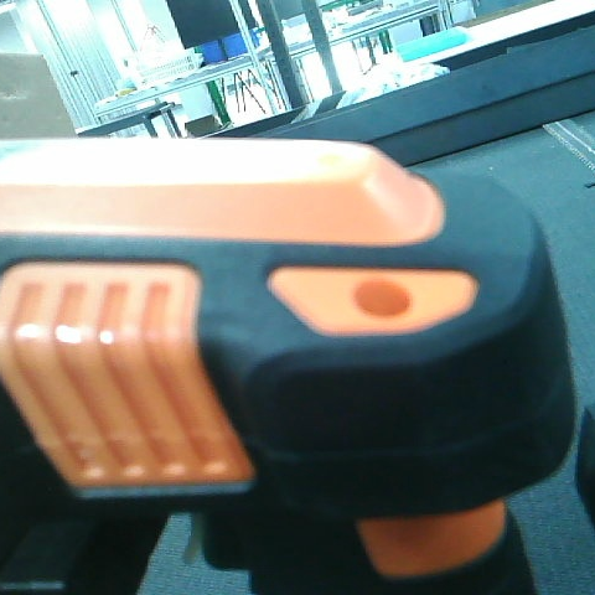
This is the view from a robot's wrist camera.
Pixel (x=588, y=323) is 0.0 cm above the table.
